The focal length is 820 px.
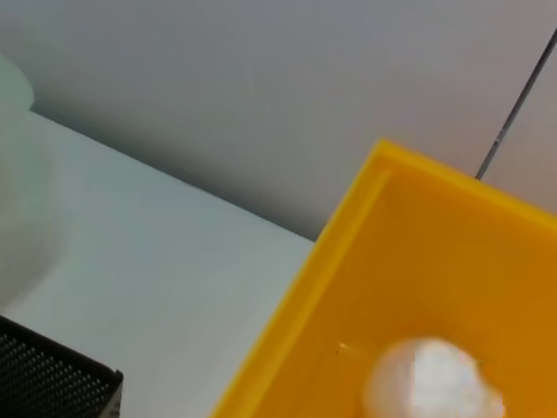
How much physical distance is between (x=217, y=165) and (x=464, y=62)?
15.0 centimetres

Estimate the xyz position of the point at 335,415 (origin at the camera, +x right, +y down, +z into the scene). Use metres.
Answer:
(0.025, 0.092, 0.363)

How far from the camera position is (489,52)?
34.1 cm

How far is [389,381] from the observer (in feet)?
1.102

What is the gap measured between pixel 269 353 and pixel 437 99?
0.156m

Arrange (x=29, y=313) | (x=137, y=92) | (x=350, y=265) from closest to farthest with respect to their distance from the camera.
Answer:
(x=350, y=265), (x=29, y=313), (x=137, y=92)

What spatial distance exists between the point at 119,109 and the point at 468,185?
20.8cm

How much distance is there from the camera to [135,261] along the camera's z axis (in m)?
0.404

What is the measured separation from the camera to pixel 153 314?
0.385 m

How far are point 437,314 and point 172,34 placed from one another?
18.0 centimetres

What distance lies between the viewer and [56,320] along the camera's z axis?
1.225 ft

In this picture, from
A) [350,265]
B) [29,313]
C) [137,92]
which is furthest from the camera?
[137,92]

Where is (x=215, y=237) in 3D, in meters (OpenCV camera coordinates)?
(-0.033, 0.014, 0.425)

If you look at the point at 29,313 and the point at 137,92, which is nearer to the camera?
the point at 29,313

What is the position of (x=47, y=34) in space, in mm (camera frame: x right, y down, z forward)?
(-120, -90, 432)

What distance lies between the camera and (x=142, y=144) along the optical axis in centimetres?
45.5

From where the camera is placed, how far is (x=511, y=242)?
0.326m

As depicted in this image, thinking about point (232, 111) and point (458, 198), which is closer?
point (458, 198)

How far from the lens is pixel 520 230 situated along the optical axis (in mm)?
321

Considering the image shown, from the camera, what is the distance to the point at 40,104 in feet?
1.538

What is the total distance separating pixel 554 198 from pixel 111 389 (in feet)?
0.735

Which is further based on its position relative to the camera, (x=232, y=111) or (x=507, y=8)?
(x=232, y=111)

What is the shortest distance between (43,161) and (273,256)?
12.4 cm
